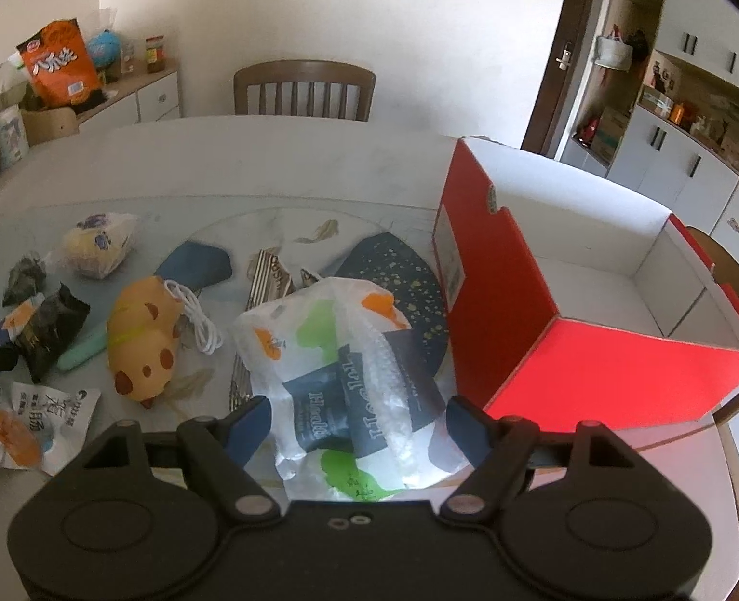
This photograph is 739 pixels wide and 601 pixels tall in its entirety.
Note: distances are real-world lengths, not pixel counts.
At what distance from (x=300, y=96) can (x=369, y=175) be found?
86.6cm

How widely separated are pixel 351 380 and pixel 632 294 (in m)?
0.388

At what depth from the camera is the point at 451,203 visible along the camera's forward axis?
11.39 inches

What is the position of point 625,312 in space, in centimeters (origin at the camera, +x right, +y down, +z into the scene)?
(28.2, 1.0, 32.3)

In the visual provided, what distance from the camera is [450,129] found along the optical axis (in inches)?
48.09

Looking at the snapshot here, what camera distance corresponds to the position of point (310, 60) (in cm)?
95.8

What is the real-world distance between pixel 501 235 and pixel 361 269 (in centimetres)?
14.1

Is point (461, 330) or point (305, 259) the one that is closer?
point (461, 330)

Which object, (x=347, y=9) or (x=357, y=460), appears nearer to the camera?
(x=357, y=460)

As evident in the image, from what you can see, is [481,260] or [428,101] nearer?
[481,260]

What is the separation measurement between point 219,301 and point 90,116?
754mm

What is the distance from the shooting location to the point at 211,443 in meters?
0.074

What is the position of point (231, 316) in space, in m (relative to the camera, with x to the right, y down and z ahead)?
(-0.101, 0.011, 0.250)

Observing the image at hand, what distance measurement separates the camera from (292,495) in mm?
161

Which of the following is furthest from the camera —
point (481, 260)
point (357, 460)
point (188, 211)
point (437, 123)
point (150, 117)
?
point (437, 123)

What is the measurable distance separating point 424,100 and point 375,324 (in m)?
1.239

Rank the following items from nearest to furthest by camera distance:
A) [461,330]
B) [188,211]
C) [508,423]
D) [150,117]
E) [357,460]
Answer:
[508,423] < [357,460] < [461,330] < [188,211] < [150,117]

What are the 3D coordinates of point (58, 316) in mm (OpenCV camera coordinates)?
(-222, 8, 185)

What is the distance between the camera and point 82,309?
19.9 cm

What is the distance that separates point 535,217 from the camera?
329mm

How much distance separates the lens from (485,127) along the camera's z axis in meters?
1.212

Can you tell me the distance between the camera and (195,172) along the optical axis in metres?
0.402

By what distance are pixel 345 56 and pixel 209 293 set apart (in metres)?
1.115
